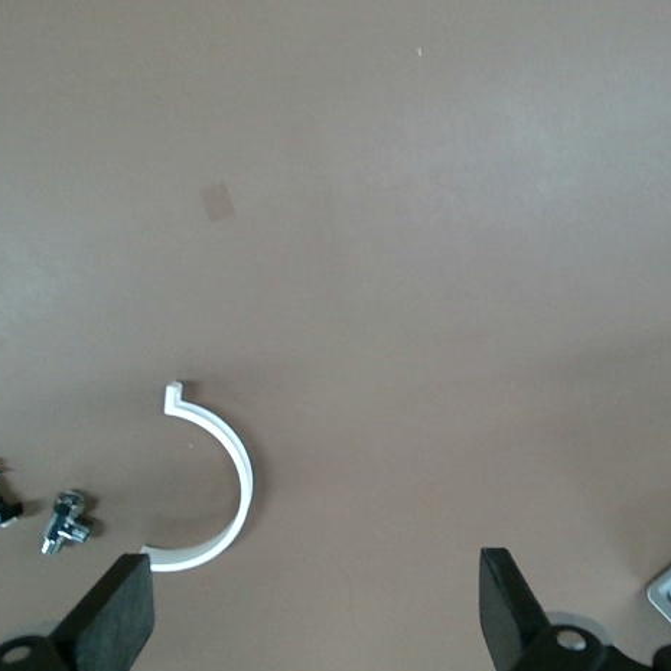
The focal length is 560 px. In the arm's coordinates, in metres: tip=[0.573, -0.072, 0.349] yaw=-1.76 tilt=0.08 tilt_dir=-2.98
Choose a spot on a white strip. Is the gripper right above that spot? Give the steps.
White strip: at (165, 559)
Spot straight below the gripper: (331, 356)
Gap right in the picture ≈ -0.164 m
Gap up in the picture ≈ -0.188 m
Picture right, in the arm's axes = (cos(yaw), sin(yaw)) = (cos(-1.76), sin(-1.76)) = (-0.188, -0.982)
Picture up, in the arm's axes = (-sin(yaw), cos(yaw)) = (0.982, -0.188)
Move = gap right × picture right + gap up × picture up = -0.164 × (-0.188, -0.982) + (-0.188) × (0.982, -0.188) = (-0.154, 0.196) m
Target = tip + move = (0.573, -0.072) + (-0.154, 0.196) = (0.419, 0.124) m
Distance to move = √((-0.154)² + 0.196²) = 0.249 m
Lined up (within 0.02 m)? 0.249 ≥ 0.02, so no
